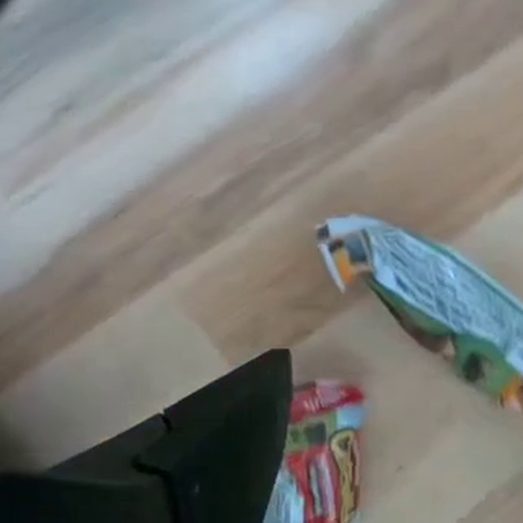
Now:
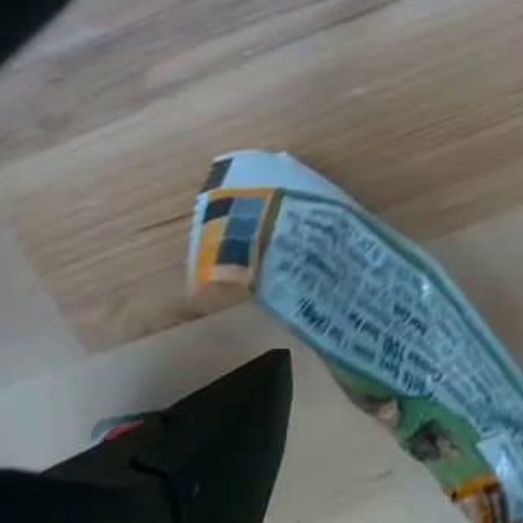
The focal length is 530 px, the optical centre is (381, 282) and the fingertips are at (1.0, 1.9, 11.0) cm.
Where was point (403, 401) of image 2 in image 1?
[454, 338]
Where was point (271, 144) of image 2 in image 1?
[340, 213]
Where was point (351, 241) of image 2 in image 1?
[406, 246]
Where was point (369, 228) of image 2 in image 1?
[413, 237]
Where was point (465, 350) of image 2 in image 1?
[481, 296]
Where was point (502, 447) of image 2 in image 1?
[520, 353]
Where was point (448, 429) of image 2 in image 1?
[485, 353]
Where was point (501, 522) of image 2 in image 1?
out of view
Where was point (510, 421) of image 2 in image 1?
[519, 333]
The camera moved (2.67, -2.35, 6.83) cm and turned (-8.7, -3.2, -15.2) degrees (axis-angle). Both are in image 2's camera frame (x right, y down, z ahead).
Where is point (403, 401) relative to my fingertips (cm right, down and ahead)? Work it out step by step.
Match in image 1: (454, 338)
Lens distortion: small
Without the rotation = (454, 338) rotated by (8.7, 3.2, 15.2) degrees = (477, 279)
Parallax in y = 279 - 401 = -122 px
Pixels from centre = 279 - 282 = -3 px
Depth = (focal length * move down - pixels from centre * move ahead) / parallax = (530 * (-2.35) - (-3) * 6.83) / (-122) = (-1245.5 - (-20.49)) / (-122) = -1225.01 / (-122) = 10.0 cm
Right of the camera = (x - centre x) * depth / focal length = (403 - 381) * 10.0 / 530 = 0.4 cm
Down from the camera = (y - centre y) * depth / focal length = (401 - 282) * 10.0 / 530 = 2.2 cm
From the fingertips = (right, down, depth) - fingertips = (0.4, 2.2, 10.0) - (1.0, 1.9, 11.0) = (-0.6, 0.3, -1.0) cm
If I closed now, would that point be between the fingertips? yes
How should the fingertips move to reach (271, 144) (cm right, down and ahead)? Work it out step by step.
Match in image 1: (340, 213)
Lens distortion: small
Without the rotation = (340, 213) rotated by (8.7, 3.2, 15.2) degrees = (399, 125)
Parallax in x = 399 - 271 = 128 px
Pixels from centre = 399 - 381 = 18 px
Depth = (focal length * move right - pixels from centre * move ahead) / parallax = (530 * 2.67 - 18 * 6.83) / 128 = (1415.1 - 122.94) / 128 = 1292.16 / 128 = 10.1 cm
Right of the camera = (x - centre x) * depth / focal length = (271 - 381) * 10.1 / 530 = -2.1 cm
Down from the camera = (y - centre y) * depth / focal length = (144 - 282) * 10.1 / 530 = -2.6 cm
From the fingertips = (right, down, depth) - fingertips = (-2.1, -2.6, 10.1) - (1.0, 1.9, 11.0) = (-3.1, -4.5, -0.9) cm
If I closed now, would that point be between the fingertips? no
